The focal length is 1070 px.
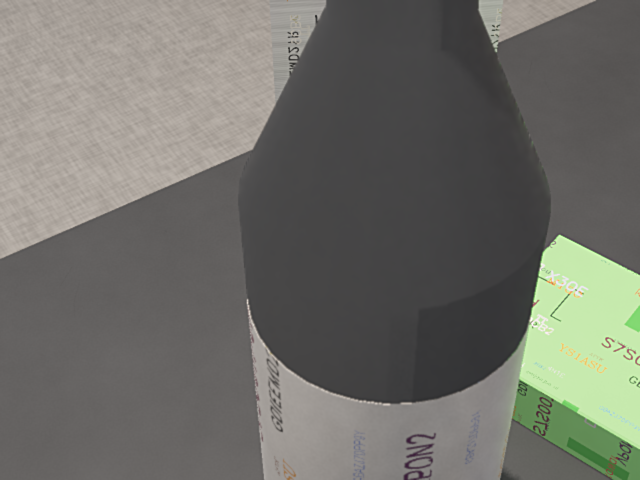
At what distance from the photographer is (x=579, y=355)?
1.392 ft

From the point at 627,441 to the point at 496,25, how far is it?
0.169m

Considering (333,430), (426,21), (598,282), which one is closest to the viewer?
(426,21)

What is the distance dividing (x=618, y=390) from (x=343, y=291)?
0.212 metres

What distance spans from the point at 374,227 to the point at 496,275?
0.103ft

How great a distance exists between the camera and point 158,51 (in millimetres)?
2124

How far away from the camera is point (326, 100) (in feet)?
0.736

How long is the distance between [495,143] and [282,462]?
0.403 feet

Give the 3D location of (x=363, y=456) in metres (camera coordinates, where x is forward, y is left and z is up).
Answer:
(0.278, -0.011, -0.056)

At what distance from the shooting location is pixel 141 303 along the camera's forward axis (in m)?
0.484

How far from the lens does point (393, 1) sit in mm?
206

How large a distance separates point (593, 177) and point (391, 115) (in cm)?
34.2

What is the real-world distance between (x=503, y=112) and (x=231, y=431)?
241 millimetres

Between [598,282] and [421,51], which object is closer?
[421,51]

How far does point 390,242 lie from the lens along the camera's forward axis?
22.9cm

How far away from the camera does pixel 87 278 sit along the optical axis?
0.495 metres

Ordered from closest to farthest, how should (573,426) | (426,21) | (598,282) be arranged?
1. (426,21)
2. (573,426)
3. (598,282)

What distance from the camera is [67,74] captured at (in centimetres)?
207.5

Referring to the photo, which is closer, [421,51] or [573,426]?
[421,51]

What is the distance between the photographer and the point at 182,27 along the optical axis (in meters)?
2.180

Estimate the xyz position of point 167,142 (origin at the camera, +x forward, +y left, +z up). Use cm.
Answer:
(192.9, 27.4, 17.5)

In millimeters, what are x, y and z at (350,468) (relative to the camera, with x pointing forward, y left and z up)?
(284, -8, -60)
